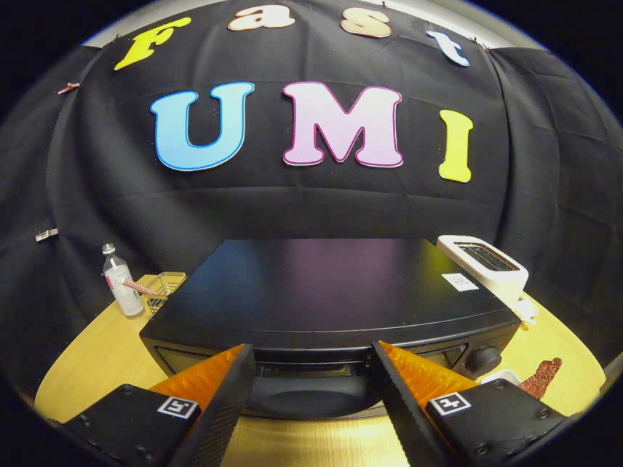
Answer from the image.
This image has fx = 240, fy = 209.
The camera sees the white pop-up toaster at <484, 266> at a depth of thirty-three centimetres.
The control knob at <482, 359> sits fourteen centimetres from the camera.
As the crow flies, the black toaster oven at <316, 288> to point <256, 358> is nine centimetres.
